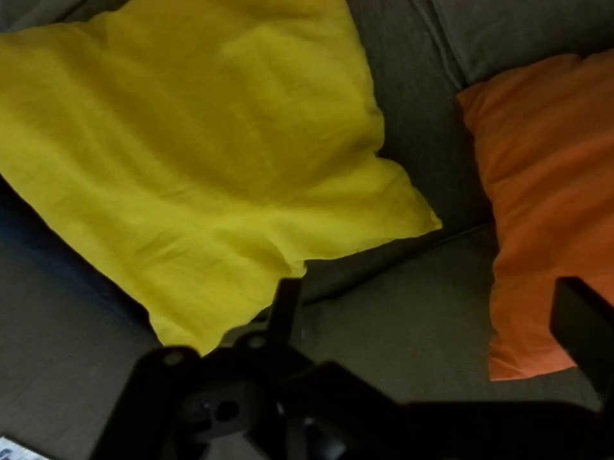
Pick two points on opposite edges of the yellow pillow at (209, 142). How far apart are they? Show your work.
Actual span ≈ 38.1 cm
Edges: (39, 216), (370, 73)
Span in the image = √((370 − 39)² + (216 − 73)²) = 361 px
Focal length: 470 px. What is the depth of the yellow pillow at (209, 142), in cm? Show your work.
Distance from the camera = focal length × actual span / span in the image = 470 × 38.1 / 361 = 49.6 cm
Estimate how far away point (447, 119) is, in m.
0.634
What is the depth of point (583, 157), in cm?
47.8
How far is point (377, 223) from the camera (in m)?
0.547
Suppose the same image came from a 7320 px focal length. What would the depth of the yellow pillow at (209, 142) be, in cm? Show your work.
Distance from the camera = focal length × actual span / span in the image = 7320 × 38.1 / 361 = 772.6 cm
